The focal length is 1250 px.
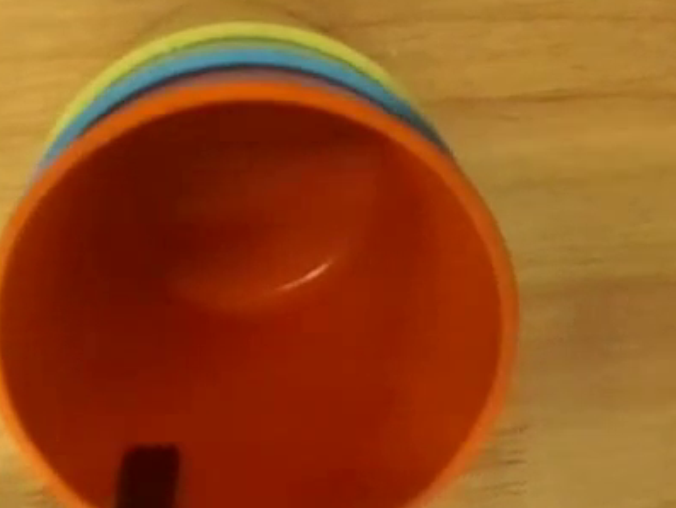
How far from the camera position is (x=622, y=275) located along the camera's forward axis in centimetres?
32.4

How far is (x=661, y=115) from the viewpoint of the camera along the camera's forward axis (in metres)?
0.309

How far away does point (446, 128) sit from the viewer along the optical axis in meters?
0.304

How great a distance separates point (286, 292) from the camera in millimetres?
287

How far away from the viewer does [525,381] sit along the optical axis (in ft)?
1.089

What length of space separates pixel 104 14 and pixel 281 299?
0.249 ft

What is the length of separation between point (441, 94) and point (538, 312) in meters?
0.064

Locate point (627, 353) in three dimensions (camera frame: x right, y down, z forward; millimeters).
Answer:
(75, 27, 332)

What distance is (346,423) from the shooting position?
23.5cm

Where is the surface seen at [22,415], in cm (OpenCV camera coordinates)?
(-5.1, 2.6, 19.8)

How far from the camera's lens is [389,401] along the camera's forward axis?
0.766ft

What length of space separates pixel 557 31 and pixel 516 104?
1.9 centimetres

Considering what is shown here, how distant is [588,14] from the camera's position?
29.8 cm

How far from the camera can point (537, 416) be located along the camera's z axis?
0.336 m

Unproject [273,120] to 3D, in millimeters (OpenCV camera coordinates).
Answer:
(-15, -29, 276)

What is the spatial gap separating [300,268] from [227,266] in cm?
1.7
